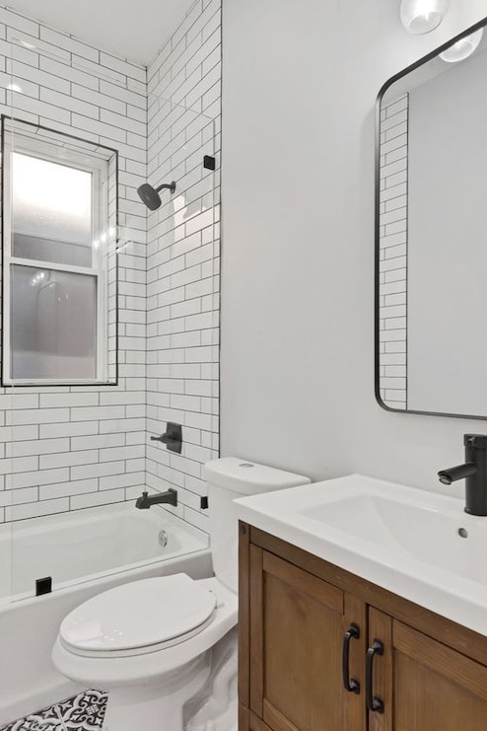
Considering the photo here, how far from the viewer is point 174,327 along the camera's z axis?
2.34 meters

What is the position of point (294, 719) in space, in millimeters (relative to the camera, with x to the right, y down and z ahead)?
(108, 762, 1032)

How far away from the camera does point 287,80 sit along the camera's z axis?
1693mm

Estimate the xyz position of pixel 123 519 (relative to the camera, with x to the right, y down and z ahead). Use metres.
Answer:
(-0.56, 0.72, 2.21)

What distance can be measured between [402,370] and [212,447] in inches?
41.4

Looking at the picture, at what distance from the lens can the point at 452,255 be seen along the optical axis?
1159 millimetres

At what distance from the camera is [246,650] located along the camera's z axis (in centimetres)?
117

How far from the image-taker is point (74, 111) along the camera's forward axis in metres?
2.41

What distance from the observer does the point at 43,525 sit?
191 cm

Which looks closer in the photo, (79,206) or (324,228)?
(324,228)

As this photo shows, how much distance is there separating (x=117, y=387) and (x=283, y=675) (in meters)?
1.62

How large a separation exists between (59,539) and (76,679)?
2.44 feet

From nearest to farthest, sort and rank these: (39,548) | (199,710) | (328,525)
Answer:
1. (328,525)
2. (199,710)
3. (39,548)

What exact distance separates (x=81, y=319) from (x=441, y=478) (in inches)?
71.4

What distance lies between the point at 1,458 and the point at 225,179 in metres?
1.71

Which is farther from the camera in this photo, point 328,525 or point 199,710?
point 199,710

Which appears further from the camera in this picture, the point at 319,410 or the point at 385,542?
the point at 319,410

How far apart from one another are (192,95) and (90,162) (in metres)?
0.61

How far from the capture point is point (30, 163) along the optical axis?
198 centimetres

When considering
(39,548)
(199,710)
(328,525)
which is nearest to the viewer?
(328,525)

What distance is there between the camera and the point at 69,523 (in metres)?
2.00

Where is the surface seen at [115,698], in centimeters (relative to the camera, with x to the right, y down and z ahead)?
(-37, 96, 137)

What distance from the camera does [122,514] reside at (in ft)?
7.29
